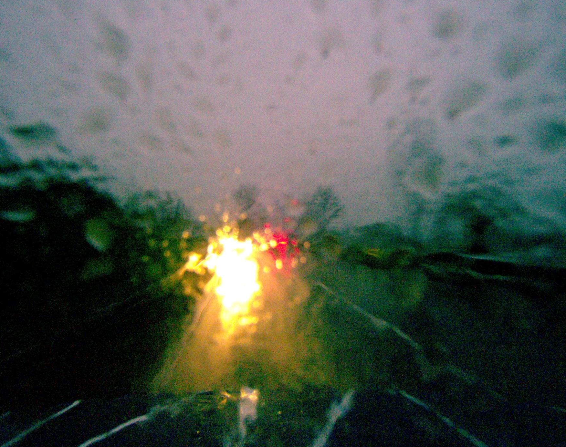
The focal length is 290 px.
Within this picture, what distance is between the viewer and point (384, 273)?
12.3 metres

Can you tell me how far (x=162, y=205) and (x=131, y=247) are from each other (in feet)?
163

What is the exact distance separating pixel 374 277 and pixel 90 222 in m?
14.3

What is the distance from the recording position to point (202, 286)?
10.5 metres

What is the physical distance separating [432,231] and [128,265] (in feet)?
43.3

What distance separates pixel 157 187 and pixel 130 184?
81.3 ft

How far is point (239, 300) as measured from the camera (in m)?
7.57

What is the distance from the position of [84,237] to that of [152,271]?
3.71 m

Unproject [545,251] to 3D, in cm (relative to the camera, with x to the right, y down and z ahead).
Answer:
(1862, 210, 2302)

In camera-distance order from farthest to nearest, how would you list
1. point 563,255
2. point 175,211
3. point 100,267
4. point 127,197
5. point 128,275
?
point 175,211
point 127,197
point 563,255
point 128,275
point 100,267

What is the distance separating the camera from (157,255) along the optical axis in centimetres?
1850

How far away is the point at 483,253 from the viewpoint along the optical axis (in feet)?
86.5

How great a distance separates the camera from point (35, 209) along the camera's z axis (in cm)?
1109

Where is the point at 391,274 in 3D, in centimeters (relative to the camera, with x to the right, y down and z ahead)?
(438, 211, 1252)

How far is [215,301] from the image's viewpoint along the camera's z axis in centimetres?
770

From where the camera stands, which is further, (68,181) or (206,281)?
(68,181)

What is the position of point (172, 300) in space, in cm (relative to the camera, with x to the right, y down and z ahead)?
(-319, 221, 807)

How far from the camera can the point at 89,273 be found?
379 inches

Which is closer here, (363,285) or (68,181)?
(363,285)

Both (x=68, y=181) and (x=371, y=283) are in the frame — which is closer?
(x=371, y=283)

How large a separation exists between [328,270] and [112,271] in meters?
9.24

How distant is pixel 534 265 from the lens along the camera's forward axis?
19752mm

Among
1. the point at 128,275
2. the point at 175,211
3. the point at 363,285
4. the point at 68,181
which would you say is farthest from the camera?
the point at 175,211
